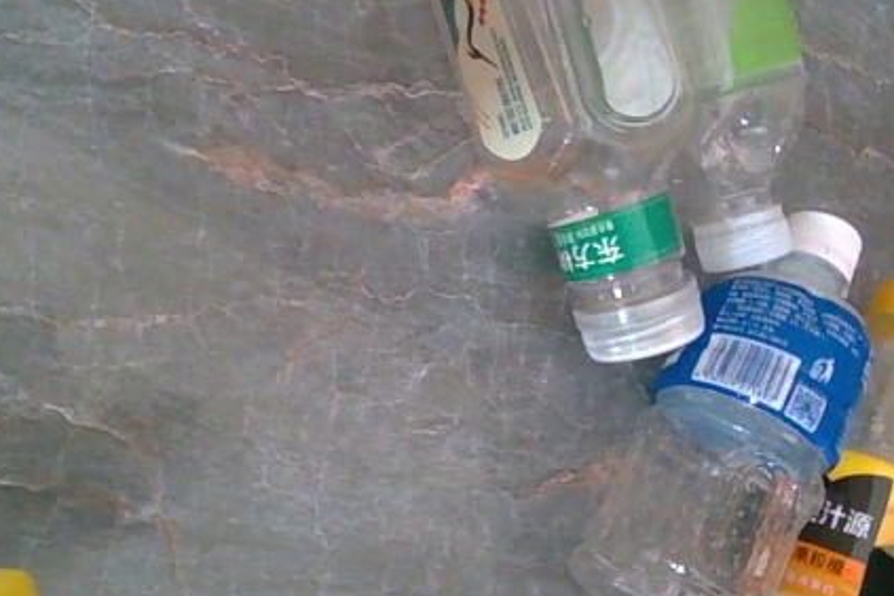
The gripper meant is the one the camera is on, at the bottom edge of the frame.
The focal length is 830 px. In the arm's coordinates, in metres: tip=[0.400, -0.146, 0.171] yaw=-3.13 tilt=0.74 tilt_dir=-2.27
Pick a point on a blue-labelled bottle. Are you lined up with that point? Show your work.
Blue-labelled bottle: pixel (715, 491)
Spot straight below the gripper: (160, 452)
Error right in the picture ≈ 0.154 m
Error up in the picture ≈ -0.016 m
Picture right, in the arm's axes = (cos(yaw), sin(yaw)) = (cos(-3.13), sin(-3.13)) = (-1.000, -0.012)
Picture up, in the arm's axes = (-sin(yaw), cos(yaw)) = (0.012, -1.000)
Move = error right × picture right + error up × picture up = 0.154 × (-1.000, -0.012) + (-0.016) × (0.012, -1.000) = (-0.154, 0.014) m
Target = tip + move = (0.400, -0.146) + (-0.154, 0.014) = (0.246, -0.132) m
Length of the move = √((-0.154)² + 0.014²) = 0.155 m
Lined up (within 0.02 m)? 0.155 ≥ 0.02, so no
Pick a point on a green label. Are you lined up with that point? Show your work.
Green label: pixel (622, 239)
Spot straight below the gripper: (160, 452)
Error right in the picture ≈ 0.126 m
Error up in the picture ≈ 0.062 m
Picture right, in the arm's axes = (cos(yaw), sin(yaw)) = (cos(-3.13), sin(-3.13)) = (-1.000, -0.012)
Picture up, in the arm's axes = (-sin(yaw), cos(yaw)) = (0.012, -1.000)
Move = error right × picture right + error up × picture up = 0.126 × (-1.000, -0.012) + 0.062 × (0.012, -1.000) = (-0.125, -0.064) m
Target = tip + move = (0.400, -0.146) + (-0.125, -0.064) = (0.275, -0.210) m
Length of the move = √((-0.125)² + (-0.064)²) = 0.140 m
Lined up (within 0.02 m)? 0.140 ≥ 0.02, so no
